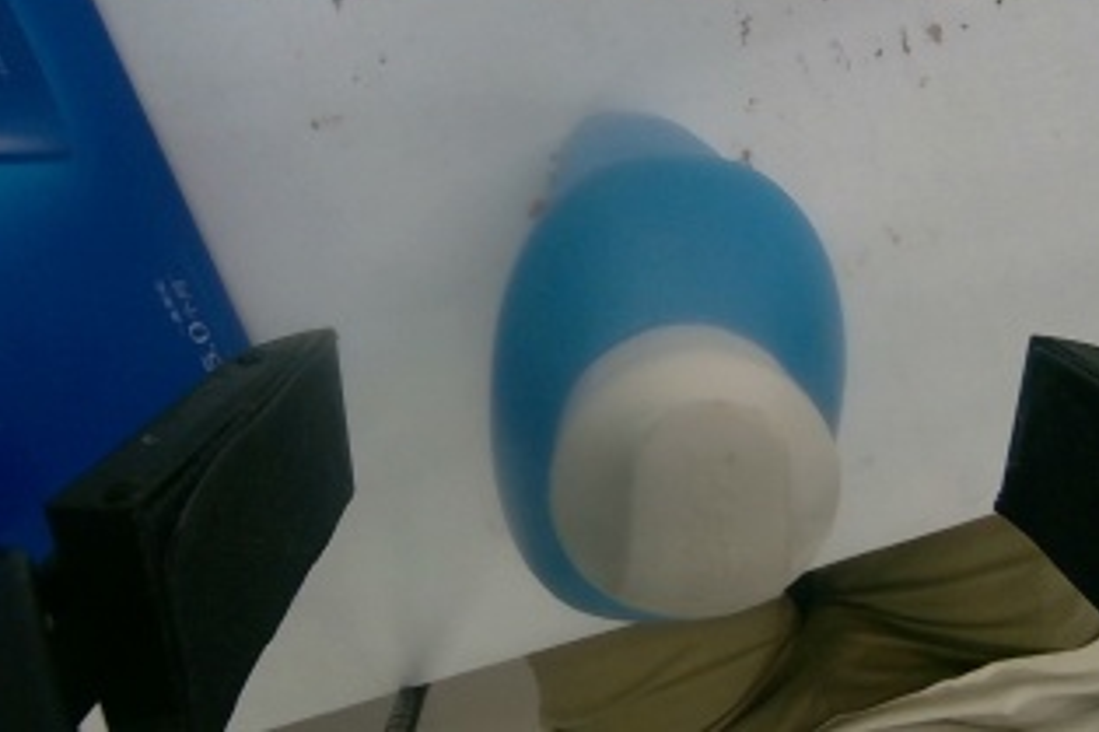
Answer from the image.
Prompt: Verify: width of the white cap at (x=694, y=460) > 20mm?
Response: yes

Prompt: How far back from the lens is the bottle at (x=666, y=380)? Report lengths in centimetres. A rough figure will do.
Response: 8cm

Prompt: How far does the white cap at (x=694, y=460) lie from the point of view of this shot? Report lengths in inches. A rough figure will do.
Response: 3in

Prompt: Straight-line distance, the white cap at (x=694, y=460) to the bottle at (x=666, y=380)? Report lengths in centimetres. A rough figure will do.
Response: 1cm

